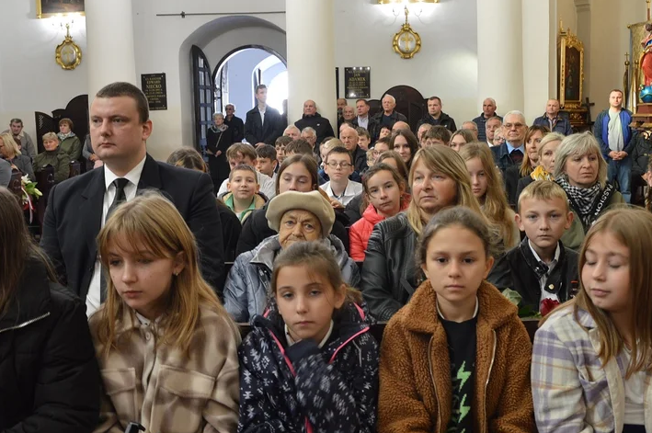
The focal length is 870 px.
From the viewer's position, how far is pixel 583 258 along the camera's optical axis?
2505 millimetres

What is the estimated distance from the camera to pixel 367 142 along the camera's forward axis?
10.2m

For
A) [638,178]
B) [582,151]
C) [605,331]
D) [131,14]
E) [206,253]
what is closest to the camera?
[605,331]

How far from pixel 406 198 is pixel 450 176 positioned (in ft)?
3.76

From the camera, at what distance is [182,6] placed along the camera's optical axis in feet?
57.0

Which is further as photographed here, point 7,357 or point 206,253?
point 206,253

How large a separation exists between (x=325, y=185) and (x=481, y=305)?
13.1 feet

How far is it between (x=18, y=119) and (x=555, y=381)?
53.9 ft

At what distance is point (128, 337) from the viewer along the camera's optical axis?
2.62 metres

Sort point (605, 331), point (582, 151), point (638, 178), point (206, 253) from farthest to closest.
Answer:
point (638, 178)
point (582, 151)
point (206, 253)
point (605, 331)

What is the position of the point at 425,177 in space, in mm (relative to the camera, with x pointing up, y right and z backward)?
(168, 433, -3808)

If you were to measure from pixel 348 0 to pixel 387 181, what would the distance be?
1298cm

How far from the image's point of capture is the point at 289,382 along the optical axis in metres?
2.50

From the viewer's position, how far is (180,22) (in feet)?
57.2

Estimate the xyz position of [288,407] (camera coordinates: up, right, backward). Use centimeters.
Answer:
(-55, -11, -251)

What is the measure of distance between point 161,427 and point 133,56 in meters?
13.3

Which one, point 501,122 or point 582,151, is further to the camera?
point 501,122

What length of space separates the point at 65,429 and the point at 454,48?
15.2 meters

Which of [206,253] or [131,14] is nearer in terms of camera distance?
[206,253]

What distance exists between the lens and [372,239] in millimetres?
3762

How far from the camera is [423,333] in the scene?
2.58 meters

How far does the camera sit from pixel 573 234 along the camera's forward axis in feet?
14.0

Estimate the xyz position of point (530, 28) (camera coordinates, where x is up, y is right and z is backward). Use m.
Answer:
(2.87, 3.13, -13.44)
